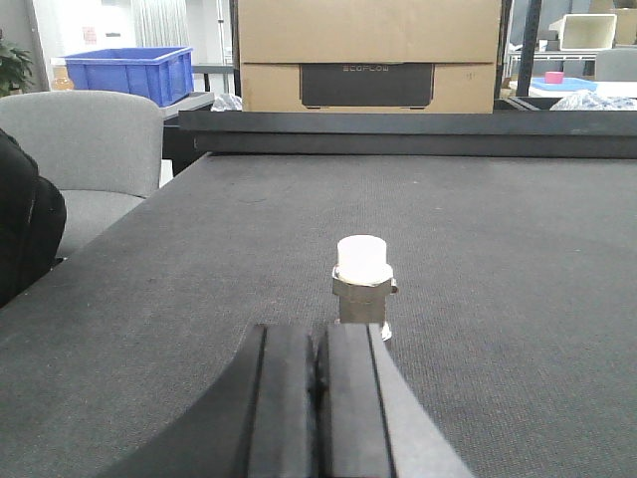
Give me the range from the camera to pixel (465, 211). No need to be exact.
635 millimeters.

which one is more distant pixel (431, 84) or pixel (272, 241)
Pixel (431, 84).

Is the grey chair near (85, 149) farther from the camera than the black bag near (25, 233)? (yes/no)
Yes.

